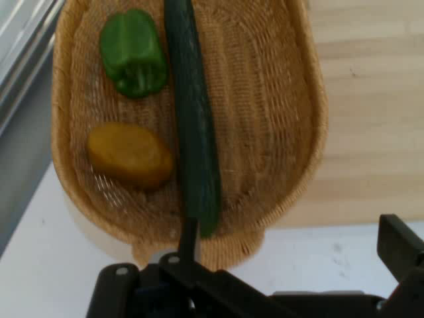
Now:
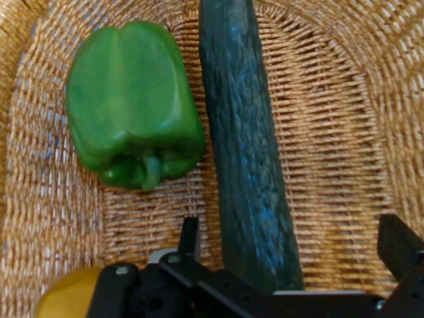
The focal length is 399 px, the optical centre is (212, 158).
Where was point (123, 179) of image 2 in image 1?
[128, 89]
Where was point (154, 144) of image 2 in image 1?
[140, 63]
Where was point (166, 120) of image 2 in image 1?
[146, 50]
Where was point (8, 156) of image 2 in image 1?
[70, 74]
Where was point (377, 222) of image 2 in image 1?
[258, 109]
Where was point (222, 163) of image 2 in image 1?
[175, 75]
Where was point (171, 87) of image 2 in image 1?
[148, 36]
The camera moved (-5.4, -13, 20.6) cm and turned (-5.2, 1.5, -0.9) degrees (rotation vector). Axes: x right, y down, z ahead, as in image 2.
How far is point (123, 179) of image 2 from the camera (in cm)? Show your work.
Match in image 1: (128, 89)
Lens distortion: small
Without the rotation = (128, 89) rotated by (5.2, -1.5, 0.9) degrees = (117, 49)
Parallax in y = 49 - 179 = -130 px
Pixels from centre = 49 - 158 = -109 px
Depth = (focal length * move down - pixels from centre * move ahead) / parallax = (399 * (-13) - (-109) * 20.6) / (-130) = (-5187 - (-2245.4)) / (-130) = -2941.6 / (-130) = 22.6 cm
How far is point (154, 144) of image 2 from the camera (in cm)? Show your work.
Match in image 1: (140, 63)
Lens distortion: small
Without the rotation = (140, 63) rotated by (5.2, -1.5, 0.9) degrees = (129, 22)
Parallax in y = 22 - 144 = -122 px
Pixels from centre = 22 - 158 = -136 px
Depth = (focal length * move down - pixels from centre * move ahead) / parallax = (399 * (-13) - (-136) * 20.6) / (-122) = (-5187 - (-2801.6)) / (-122) = -2385.4 / (-122) = 19.6 cm
